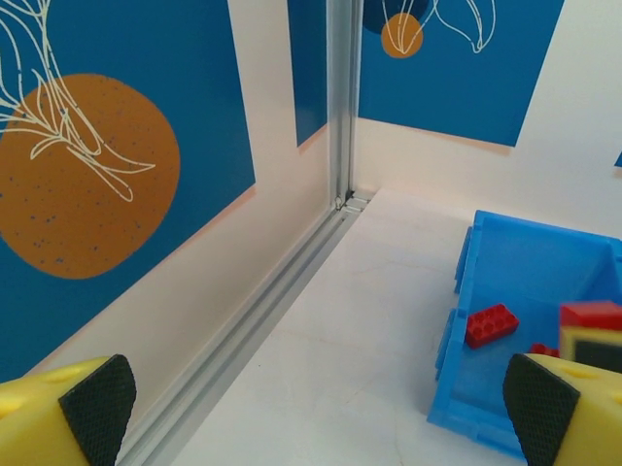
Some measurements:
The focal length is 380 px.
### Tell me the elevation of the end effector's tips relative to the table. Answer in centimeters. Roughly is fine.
31 cm.

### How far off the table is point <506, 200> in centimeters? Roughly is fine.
3 cm.

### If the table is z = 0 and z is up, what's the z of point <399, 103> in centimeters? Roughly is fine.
17 cm.

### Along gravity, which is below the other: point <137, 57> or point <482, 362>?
Point <482, 362>.

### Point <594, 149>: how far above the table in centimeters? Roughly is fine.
14 cm.

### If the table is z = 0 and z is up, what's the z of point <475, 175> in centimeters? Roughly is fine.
7 cm.

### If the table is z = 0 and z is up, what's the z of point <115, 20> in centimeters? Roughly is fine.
35 cm.

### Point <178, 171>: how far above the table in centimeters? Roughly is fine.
21 cm.

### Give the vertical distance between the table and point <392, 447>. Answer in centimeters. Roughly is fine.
0 cm.

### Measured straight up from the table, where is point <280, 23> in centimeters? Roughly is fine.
30 cm.

